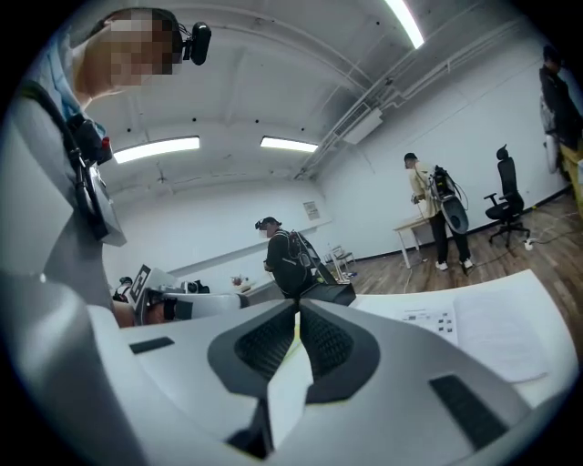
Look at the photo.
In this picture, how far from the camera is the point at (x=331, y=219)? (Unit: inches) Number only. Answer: 169.6
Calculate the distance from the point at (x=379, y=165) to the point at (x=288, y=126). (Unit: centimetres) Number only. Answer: 220.0
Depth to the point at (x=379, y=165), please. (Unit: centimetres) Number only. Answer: 273.7
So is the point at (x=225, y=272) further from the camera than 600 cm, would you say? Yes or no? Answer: No
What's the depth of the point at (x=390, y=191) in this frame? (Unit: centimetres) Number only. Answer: 271.5
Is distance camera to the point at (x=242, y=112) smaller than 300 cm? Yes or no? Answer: Yes
